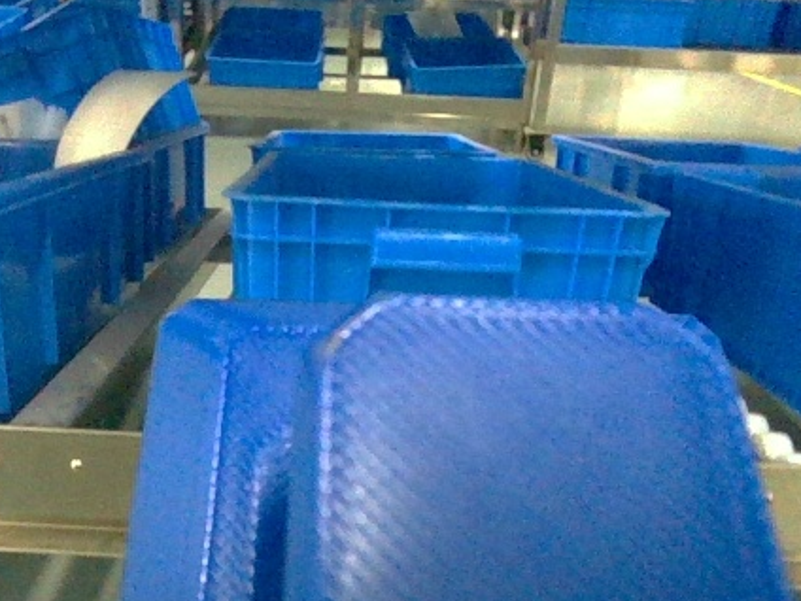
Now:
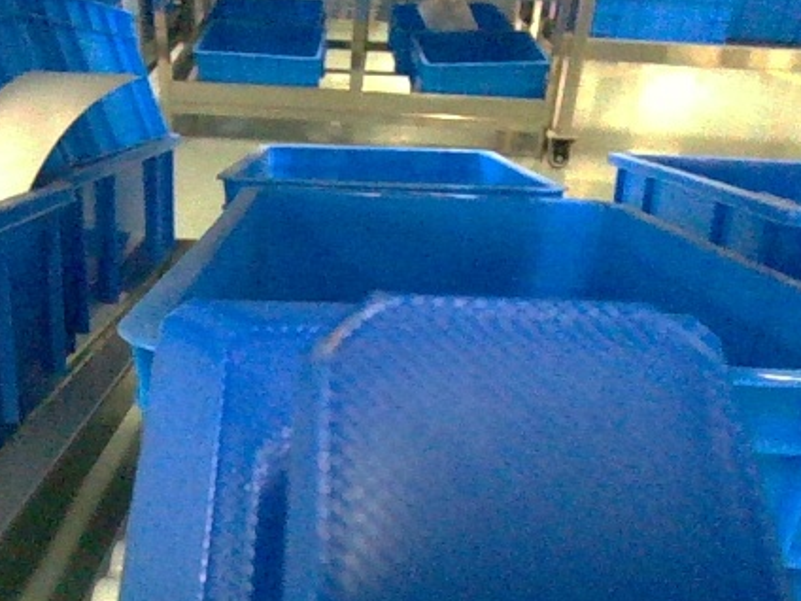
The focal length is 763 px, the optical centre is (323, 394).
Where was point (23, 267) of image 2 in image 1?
[123, 200]
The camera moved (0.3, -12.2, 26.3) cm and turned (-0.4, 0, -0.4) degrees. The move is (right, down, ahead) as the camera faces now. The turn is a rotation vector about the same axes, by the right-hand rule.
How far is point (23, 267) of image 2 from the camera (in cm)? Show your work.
Match in image 1: (123, 200)
Lens distortion: small
Corrected for the turn = (123, 200) rotated by (0.4, 0, 0.4) degrees = (124, 193)
Parallax in x = 124 − 23 = 101 px
Pixels from centre = 124 − 323 = -199 px
Depth = (focal length × move right − pixels from centre × move ahead) / parallax = (763 × 0.3 − (-199) × 26.3) / 101 = (228.9 − (-5233.7)) / 101 = 5462.6 / 101 = 54.1 cm
